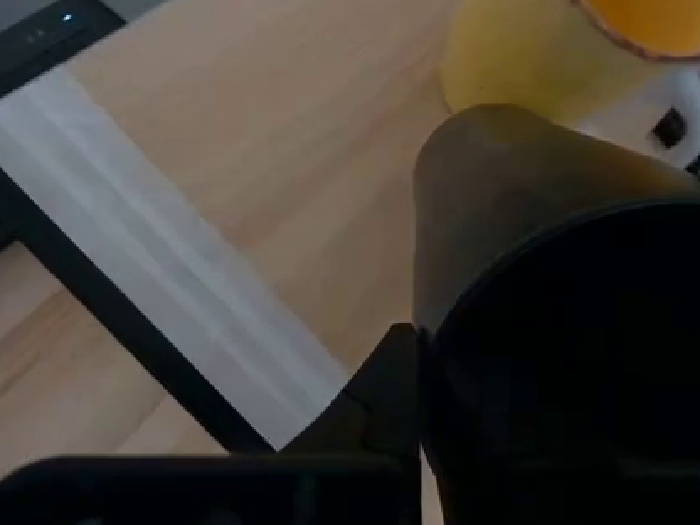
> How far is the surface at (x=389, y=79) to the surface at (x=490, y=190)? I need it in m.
0.148
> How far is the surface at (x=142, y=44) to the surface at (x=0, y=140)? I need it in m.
0.063
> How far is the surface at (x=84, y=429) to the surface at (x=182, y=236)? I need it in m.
0.176
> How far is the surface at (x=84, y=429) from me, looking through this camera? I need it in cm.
31.8
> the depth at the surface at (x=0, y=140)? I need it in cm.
19.7
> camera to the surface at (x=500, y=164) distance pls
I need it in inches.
5.0
